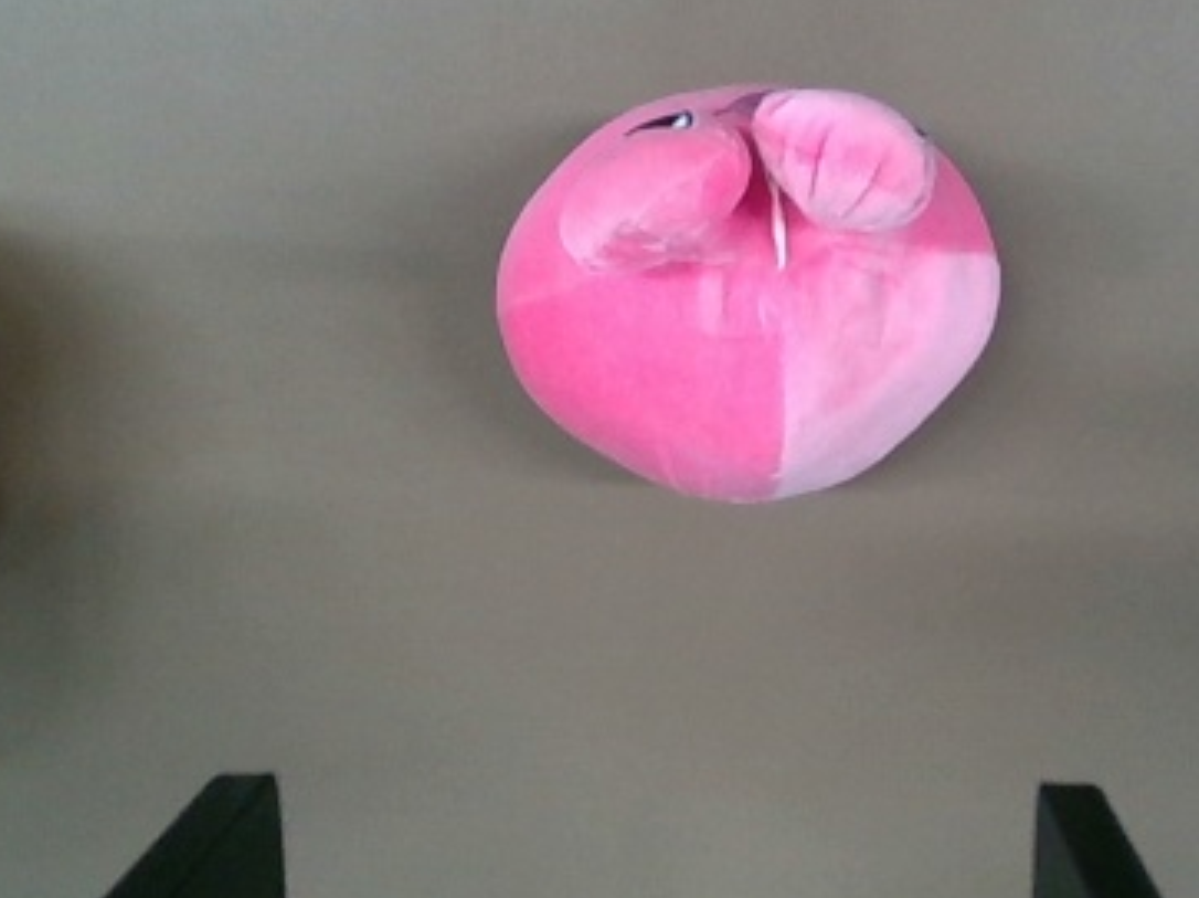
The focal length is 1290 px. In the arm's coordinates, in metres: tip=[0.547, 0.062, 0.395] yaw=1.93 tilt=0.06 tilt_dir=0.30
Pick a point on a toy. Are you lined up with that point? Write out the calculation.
Toy: pixel (750, 313)
Going straight down, the gripper lands at: (718, 392)
Gap right in the picture ≈ 0.010 m
Gap up in the picture ≈ 0.027 m
Picture right, in the arm's axes = (cos(yaw), sin(yaw)) = (cos(1.93), sin(1.93)) = (-0.352, 0.936)
Picture up, in the arm's axes = (-sin(yaw), cos(yaw)) = (-0.936, -0.352)
Move = gap right * picture right + gap up * picture up = 0.010 * (-0.352, 0.936) + 0.027 * (-0.936, -0.352) = (-0.029, 0.000) m
Goal = tip + move = (0.547, 0.062) + (-0.029, 0.000) = (0.518, 0.062) m
Distance to move = sqrt((-0.029)^2 + 0.000^2) = 0.029 m
Lined up (within 0.02 m)? 0.029 >= 0.02, so no
